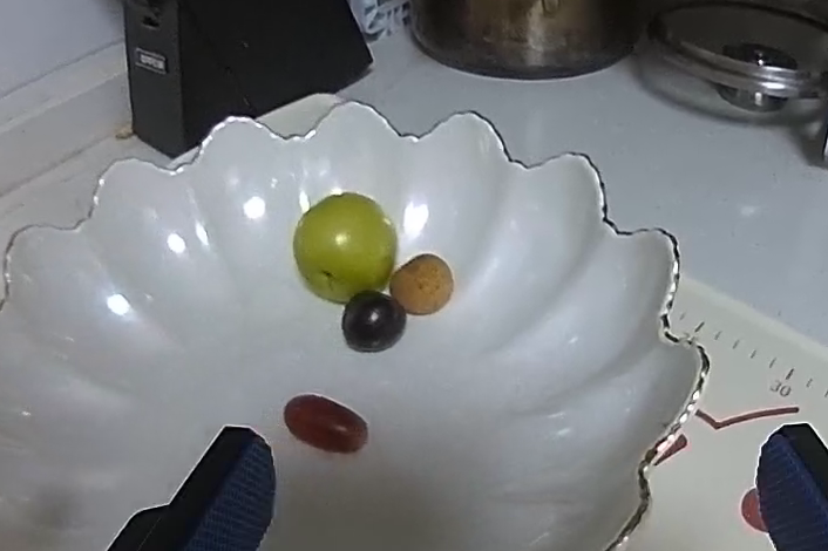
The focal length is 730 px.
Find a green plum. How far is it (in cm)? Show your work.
Pixel: (344, 236)
Opposite edges: (297, 266), (394, 226)
Span in the image = √((394 − 297)² + (266 − 226)²) = 105 px
Actual span ≈ 4.8 cm
Distance from the camera = focal length × actual span ÷ span in the image = 730 × 4.8 ÷ 105 = 33.4 cm
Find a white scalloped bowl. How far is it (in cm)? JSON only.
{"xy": [520, 410], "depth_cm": 28.2}
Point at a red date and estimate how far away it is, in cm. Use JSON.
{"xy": [318, 421], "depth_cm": 25.9}
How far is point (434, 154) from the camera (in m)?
0.346
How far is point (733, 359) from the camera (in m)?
0.318
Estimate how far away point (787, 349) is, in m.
0.321
